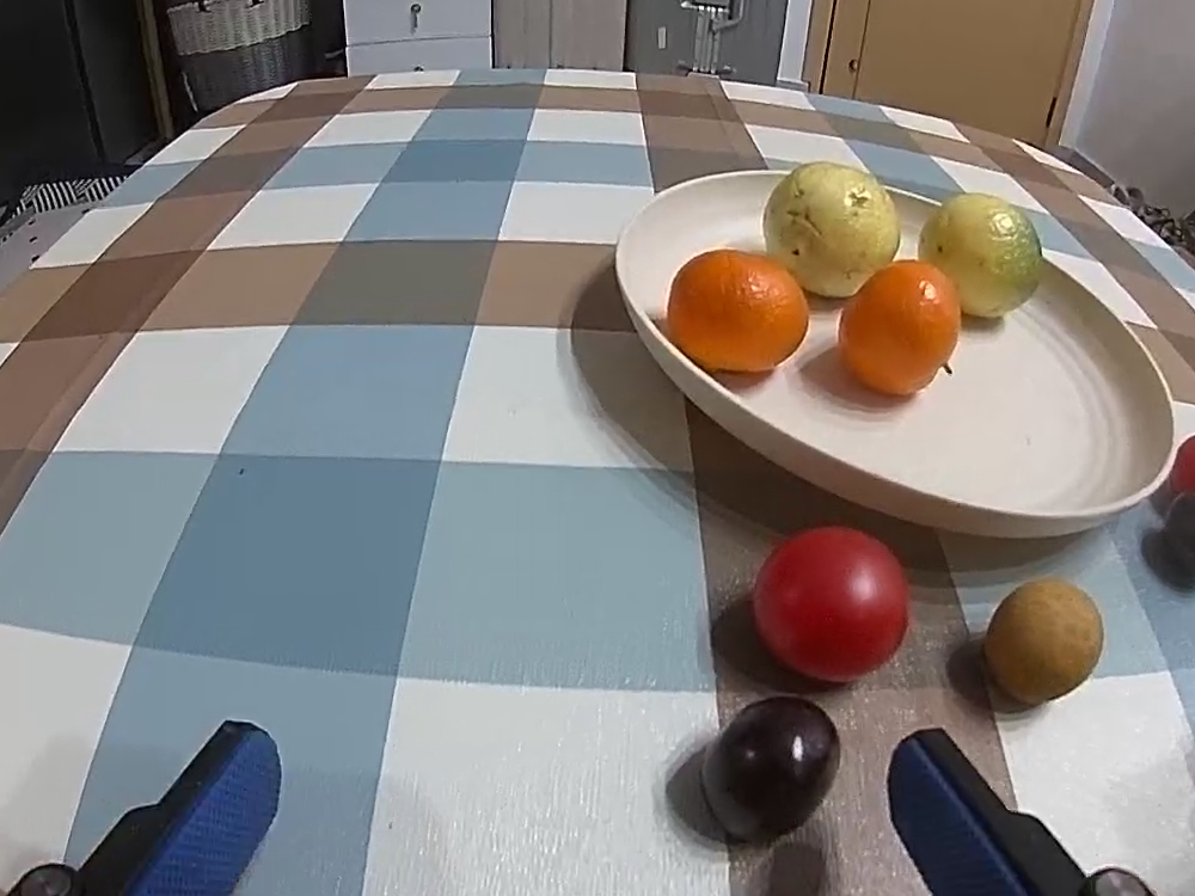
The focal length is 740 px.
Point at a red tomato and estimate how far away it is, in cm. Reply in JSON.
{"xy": [832, 590], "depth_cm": 13.4}
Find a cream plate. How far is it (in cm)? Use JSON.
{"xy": [1052, 428], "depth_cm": 20.9}
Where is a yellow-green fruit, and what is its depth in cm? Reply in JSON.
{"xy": [1045, 633], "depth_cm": 13.1}
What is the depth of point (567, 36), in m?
1.404
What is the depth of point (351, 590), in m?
0.161
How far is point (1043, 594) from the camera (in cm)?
13.6
